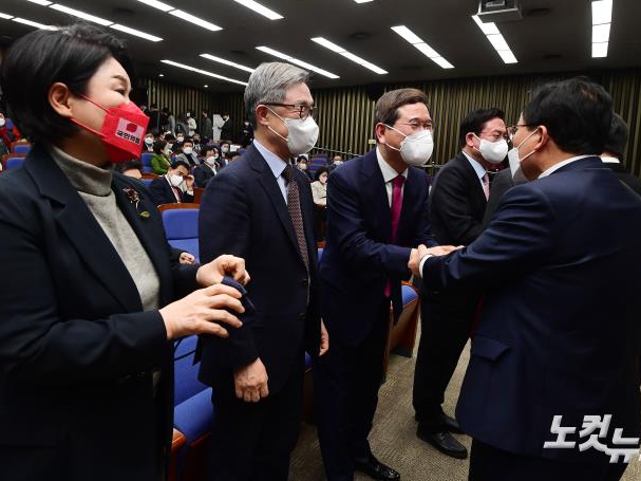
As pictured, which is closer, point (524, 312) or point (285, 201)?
point (524, 312)

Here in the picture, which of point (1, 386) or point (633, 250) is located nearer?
point (1, 386)

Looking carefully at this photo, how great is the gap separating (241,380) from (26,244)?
664 millimetres

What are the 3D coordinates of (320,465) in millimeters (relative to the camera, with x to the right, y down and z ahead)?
(0, 1003, 2059)

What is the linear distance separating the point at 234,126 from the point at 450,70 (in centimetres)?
848

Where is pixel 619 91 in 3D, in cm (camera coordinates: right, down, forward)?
(686, -342, 1066)

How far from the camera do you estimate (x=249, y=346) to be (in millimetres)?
1200

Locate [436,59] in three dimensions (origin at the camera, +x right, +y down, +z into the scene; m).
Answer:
(2.60, -4.04, 10.35)

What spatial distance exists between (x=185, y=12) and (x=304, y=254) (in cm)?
813

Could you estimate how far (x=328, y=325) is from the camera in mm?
1779

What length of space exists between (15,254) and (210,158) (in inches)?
304

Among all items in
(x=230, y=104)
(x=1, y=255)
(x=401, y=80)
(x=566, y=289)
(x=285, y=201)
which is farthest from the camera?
(x=230, y=104)

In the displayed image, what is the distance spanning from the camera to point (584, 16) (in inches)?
285

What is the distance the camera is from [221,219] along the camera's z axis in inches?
49.3

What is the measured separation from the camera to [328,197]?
182 centimetres

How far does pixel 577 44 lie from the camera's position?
28.5 feet

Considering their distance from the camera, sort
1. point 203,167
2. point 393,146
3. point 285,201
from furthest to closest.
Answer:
1. point 203,167
2. point 393,146
3. point 285,201

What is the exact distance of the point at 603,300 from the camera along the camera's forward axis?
3.63ft

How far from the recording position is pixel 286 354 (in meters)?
1.37

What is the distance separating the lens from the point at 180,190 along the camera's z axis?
5.92m

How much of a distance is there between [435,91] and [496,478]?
1283cm

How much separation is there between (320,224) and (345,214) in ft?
17.5

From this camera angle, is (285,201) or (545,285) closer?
(545,285)
